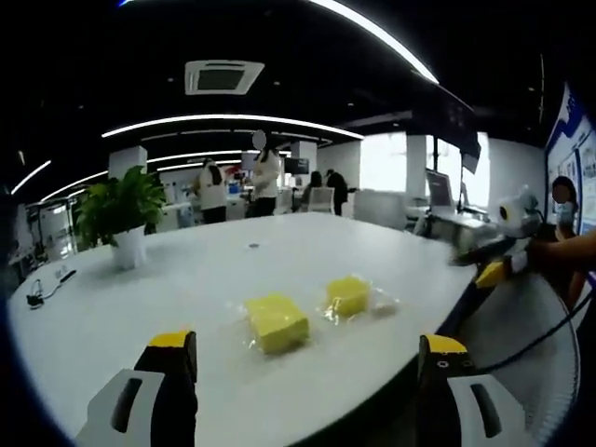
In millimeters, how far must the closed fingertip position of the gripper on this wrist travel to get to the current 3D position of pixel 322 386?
132

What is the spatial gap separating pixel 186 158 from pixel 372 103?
5711 mm

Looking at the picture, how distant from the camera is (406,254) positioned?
0.605 metres

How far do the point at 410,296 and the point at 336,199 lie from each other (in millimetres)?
3393

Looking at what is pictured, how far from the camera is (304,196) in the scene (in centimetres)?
348.8

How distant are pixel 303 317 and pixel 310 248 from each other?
42.0cm

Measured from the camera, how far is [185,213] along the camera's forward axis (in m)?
2.816

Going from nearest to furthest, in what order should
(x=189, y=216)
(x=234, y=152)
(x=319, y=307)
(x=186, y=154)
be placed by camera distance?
(x=319, y=307) < (x=189, y=216) < (x=186, y=154) < (x=234, y=152)

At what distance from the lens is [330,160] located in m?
6.212

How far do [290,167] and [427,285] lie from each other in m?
3.644

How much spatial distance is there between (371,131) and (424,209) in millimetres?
3863

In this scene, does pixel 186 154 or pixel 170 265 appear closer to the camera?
pixel 170 265

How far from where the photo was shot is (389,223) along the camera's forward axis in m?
1.627

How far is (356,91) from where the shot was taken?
263.1cm

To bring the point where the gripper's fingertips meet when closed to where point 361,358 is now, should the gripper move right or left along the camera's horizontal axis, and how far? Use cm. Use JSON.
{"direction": "right", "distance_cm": 7.4}

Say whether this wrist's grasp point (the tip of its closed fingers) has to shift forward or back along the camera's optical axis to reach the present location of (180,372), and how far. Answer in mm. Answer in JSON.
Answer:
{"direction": "back", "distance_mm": 63}

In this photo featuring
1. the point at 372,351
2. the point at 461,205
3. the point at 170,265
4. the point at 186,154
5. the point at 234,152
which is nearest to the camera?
the point at 372,351

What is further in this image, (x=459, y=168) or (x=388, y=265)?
(x=459, y=168)

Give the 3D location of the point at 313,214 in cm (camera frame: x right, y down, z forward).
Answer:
(3.3, -20.2, 134.3)

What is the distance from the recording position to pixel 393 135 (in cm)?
439.4

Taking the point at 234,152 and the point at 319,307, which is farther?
the point at 234,152

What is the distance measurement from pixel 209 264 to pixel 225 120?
4760 mm

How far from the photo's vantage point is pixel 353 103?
9.418 feet

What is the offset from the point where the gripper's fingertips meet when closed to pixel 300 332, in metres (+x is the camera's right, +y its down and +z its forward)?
(-0.009, 0.071, 0.128)

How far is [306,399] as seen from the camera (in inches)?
6.59

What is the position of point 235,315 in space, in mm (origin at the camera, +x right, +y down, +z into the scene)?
(-128, 124, 313)

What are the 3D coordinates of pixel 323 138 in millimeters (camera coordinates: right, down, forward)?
(478, -3366, 5625)
